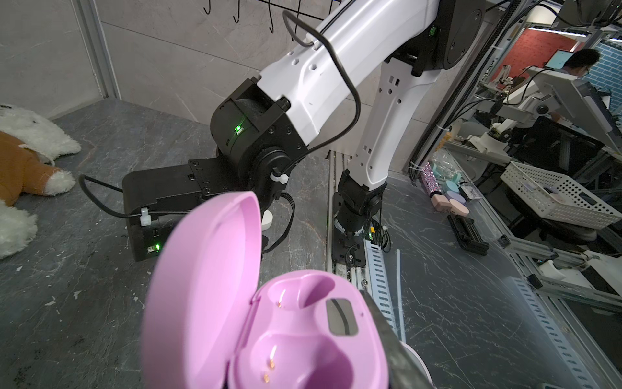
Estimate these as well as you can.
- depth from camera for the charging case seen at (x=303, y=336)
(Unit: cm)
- 5.9cm.
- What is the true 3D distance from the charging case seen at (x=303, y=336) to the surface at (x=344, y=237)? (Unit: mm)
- It comes to 433mm.
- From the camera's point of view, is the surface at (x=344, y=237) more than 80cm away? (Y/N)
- N
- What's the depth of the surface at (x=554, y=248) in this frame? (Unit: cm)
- Close to 62.2cm.
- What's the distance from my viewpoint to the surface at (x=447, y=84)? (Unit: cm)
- The surface at (x=447, y=84) sits about 61.2cm away.
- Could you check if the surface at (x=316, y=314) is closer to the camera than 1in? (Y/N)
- N
